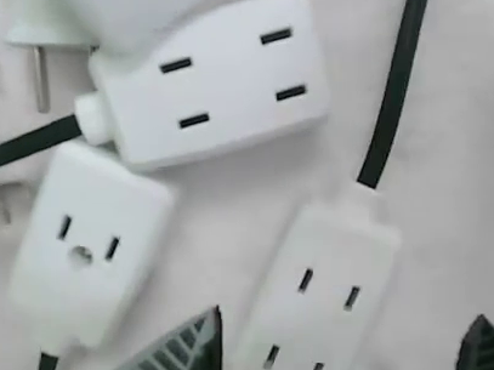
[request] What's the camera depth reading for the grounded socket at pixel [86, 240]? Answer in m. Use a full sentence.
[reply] The estimated depth of the grounded socket at pixel [86, 240] from the camera is 0.140 m.
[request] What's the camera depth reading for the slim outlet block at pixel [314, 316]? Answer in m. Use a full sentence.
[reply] The estimated depth of the slim outlet block at pixel [314, 316] from the camera is 0.155 m.
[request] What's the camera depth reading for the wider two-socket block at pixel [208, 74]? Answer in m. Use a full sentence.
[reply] The estimated depth of the wider two-socket block at pixel [208, 74] from the camera is 0.127 m.
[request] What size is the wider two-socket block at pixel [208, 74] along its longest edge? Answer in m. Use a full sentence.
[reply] The maximum extent of the wider two-socket block at pixel [208, 74] is roughly 0.052 m.
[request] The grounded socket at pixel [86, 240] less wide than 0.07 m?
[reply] Yes.
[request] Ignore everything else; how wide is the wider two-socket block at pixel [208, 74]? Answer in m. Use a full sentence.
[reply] The real width of the wider two-socket block at pixel [208, 74] is roughly 0.031 m.
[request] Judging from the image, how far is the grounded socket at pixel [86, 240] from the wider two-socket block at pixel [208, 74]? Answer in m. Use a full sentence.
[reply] Between the grounded socket at pixel [86, 240] and the wider two-socket block at pixel [208, 74], the distance is 0.052 m.
